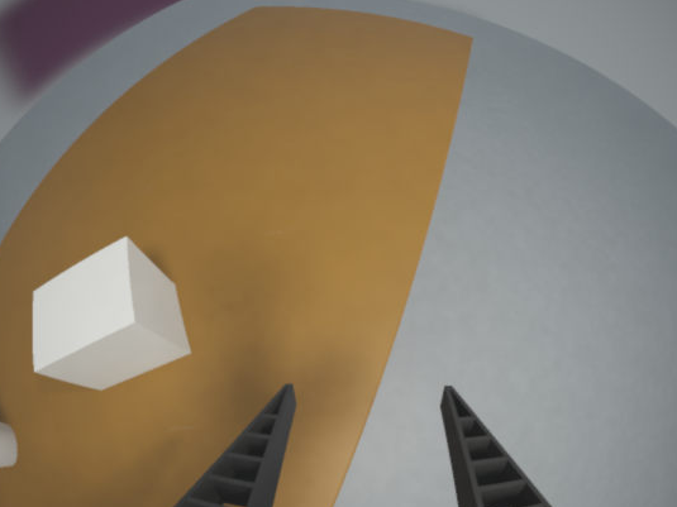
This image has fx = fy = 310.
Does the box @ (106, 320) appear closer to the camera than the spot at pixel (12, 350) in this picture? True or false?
True
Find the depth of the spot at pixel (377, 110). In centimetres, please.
About 45 cm
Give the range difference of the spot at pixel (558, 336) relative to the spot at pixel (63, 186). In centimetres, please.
About 58 cm
